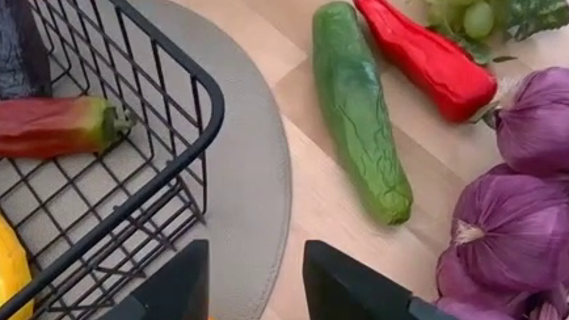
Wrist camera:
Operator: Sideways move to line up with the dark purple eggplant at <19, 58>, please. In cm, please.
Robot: left: 15.1 centimeters
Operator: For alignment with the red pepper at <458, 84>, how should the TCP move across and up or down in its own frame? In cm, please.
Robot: right: 13.1 centimeters; up: 2.1 centimeters
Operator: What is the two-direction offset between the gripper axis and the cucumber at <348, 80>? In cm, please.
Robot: right: 6.6 centimeters; up: 2.2 centimeters
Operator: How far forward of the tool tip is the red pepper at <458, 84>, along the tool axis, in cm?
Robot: approximately 16.5 centimeters
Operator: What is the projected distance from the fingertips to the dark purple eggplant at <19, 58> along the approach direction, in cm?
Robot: approximately 20.4 centimeters
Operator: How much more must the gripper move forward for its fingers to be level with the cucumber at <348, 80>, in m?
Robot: approximately 0.172 meters
